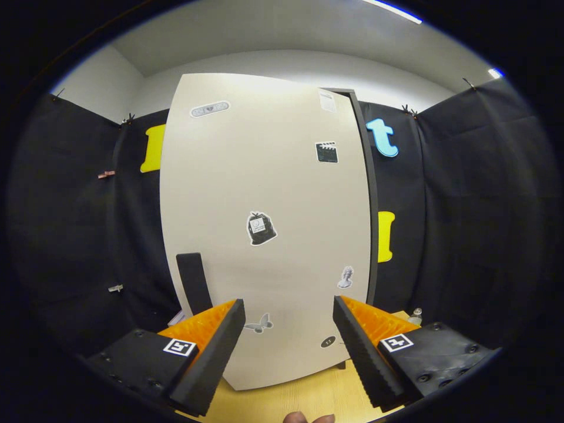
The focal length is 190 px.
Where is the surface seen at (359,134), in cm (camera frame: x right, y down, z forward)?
(16.1, -18.9, 35.4)

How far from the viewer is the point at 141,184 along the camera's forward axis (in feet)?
2.559

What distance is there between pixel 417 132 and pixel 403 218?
0.677 meters

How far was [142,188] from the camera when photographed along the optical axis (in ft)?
2.563

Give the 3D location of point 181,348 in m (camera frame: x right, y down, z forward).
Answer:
(-0.050, 0.075, 0.060)

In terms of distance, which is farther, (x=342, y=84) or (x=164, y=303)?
(x=342, y=84)

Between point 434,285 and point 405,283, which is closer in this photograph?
point 434,285

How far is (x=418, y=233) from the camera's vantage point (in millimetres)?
942

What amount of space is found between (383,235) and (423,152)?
2.233ft

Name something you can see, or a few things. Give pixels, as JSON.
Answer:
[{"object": "cabinet door", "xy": [265, 223]}]

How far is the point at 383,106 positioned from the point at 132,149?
1521 millimetres

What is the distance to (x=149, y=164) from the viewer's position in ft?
2.567

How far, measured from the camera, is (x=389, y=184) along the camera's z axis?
933 millimetres

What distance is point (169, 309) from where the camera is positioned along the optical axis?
2.640 ft

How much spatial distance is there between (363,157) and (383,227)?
72.4cm

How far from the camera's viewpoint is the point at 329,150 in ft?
1.053

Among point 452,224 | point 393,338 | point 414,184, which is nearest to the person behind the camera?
point 393,338

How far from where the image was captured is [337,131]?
330 mm
